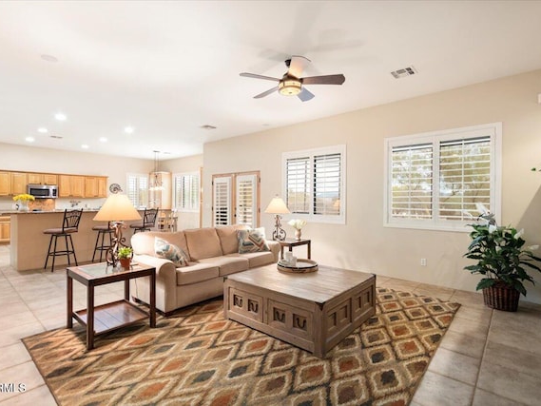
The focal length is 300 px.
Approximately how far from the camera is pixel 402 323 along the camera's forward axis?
3.15m

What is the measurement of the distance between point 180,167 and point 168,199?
52.5 inches

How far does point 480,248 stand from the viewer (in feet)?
13.3

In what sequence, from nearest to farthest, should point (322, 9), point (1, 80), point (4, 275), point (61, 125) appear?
point (322, 9) < point (1, 80) < point (4, 275) < point (61, 125)

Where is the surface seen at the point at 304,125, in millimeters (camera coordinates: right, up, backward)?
(705, 1617, -6182)

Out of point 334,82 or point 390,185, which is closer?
point 334,82

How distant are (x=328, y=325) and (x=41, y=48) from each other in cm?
416

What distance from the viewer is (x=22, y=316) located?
321 cm

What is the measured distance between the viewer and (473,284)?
430 centimetres

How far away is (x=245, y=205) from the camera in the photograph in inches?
285

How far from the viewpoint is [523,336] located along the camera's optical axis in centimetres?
292

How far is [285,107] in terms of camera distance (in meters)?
5.30

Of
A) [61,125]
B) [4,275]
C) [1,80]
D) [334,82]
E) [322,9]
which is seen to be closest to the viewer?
[322,9]

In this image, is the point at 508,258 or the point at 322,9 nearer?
the point at 322,9

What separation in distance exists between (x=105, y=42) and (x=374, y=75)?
3.26 meters

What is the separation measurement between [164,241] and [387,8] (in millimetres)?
3371

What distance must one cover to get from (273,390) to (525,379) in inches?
73.0

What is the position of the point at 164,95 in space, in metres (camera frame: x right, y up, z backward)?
(-1.71, 1.72, -4.70)

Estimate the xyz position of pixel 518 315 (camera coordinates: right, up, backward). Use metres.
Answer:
(2.82, -1.28, -3.46)

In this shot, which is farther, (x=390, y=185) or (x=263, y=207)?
(x=263, y=207)

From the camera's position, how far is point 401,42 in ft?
10.4

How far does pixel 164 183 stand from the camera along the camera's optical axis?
11208mm

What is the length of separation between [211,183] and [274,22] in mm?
5705
